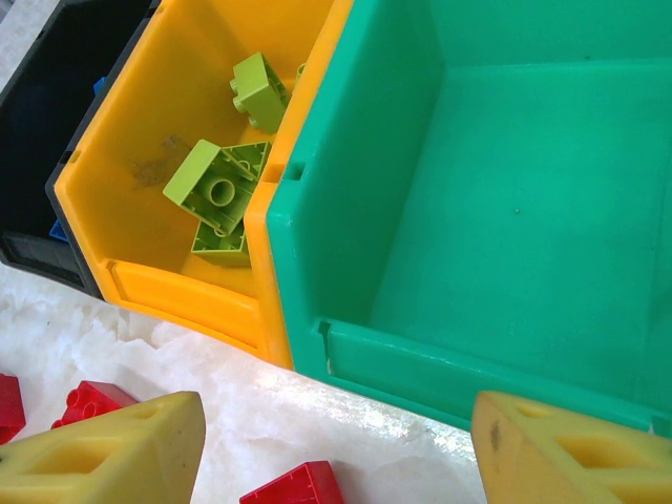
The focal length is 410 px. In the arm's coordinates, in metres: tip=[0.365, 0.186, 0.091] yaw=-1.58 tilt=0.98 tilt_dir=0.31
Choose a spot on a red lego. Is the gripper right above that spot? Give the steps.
Red lego: pixel (299, 485)
Spot straight below the gripper: (424, 431)
Offset right in the picture ≈ -0.042 m
Offset up in the picture ≈ -0.017 m
Picture right, in the arm's axes = (cos(yaw), sin(yaw)) = (cos(-1.58), sin(-1.58)) = (-0.009, -1.000)
Picture up, in the arm's axes = (-sin(yaw), cos(yaw)) = (1.000, -0.009)
Move = offset right × picture right + offset up × picture up = -0.042 × (-0.009, -1.000) + (-0.017) × (1.000, -0.009) = (-0.017, 0.042) m
New position = tip + move = (0.365, 0.186) + (-0.017, 0.042) = (0.348, 0.228) m
Distance to move = √((-0.017)² + 0.042²) = 0.045 m
Lined up (within 0.02 m)? 0.045 ≥ 0.02, so no
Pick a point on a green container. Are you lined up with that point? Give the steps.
Green container: pixel (525, 210)
Spot straight below the gripper: (424, 431)
Offset right in the picture ≈ 0.052 m
Offset up in the picture ≈ 0.083 m
Picture right, in the arm's axes = (cos(yaw), sin(yaw)) = (cos(-1.58), sin(-1.58)) = (-0.009, -1.000)
Picture up, in the arm's axes = (-sin(yaw), cos(yaw)) = (1.000, -0.009)
Move = offset right × picture right + offset up × picture up = 0.052 × (-0.009, -1.000) + 0.083 × (1.000, -0.009) = (0.083, -0.053) m
New position = tip + move = (0.365, 0.186) + (0.083, -0.053) = (0.448, 0.133) m
Distance to move = √(0.083² + (-0.053)²) = 0.098 m
Lined up (within 0.02 m)? 0.098 ≥ 0.02, so no
